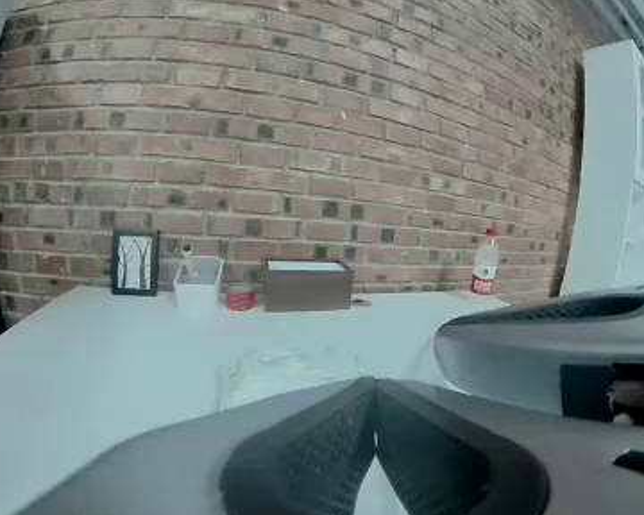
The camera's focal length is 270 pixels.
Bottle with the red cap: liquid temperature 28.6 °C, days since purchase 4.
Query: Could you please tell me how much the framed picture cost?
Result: Sorry, the photo can't show that.
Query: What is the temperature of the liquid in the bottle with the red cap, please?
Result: The liquid in the bottle is listed at 28.6 °C.
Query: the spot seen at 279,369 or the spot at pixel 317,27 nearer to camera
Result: The spot seen at 279,369
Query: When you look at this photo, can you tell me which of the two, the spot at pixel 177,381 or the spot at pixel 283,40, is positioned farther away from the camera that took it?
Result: The spot at pixel 283,40
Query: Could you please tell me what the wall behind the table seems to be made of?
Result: The wall seems to be made of bricks.
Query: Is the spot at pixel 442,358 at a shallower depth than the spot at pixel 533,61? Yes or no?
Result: Yes
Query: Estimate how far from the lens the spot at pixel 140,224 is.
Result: 60.2 cm
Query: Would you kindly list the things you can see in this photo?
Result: I can see a white table with a framed picture, a white container, a small red tin, a brown box, a bottle with a red cap and a clear plastic-looking item on it, plus a brick wall, a white shelf unit and parts of the gripper.
